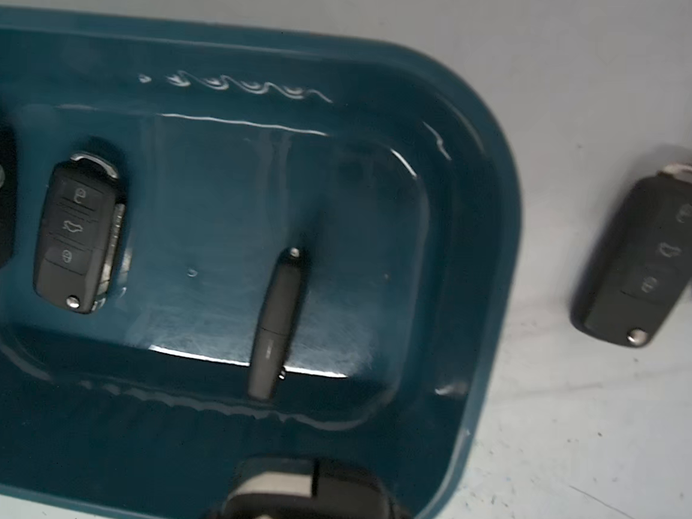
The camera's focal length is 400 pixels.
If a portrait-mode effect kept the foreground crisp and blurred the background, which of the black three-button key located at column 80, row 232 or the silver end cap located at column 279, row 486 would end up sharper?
The silver end cap.
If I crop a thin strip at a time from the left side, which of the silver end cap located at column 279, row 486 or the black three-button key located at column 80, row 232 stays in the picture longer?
The silver end cap.
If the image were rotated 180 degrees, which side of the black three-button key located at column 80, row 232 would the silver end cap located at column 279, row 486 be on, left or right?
Left.
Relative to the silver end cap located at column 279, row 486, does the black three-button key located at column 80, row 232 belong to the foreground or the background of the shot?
The background.
